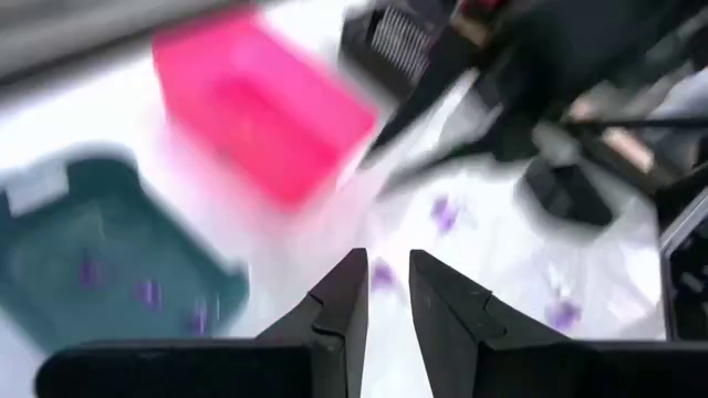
Q: Need to align with the pink bin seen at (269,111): what's my horizontal and vertical correction, in centimetres?
A: 10.8 cm left; 1.5 cm up
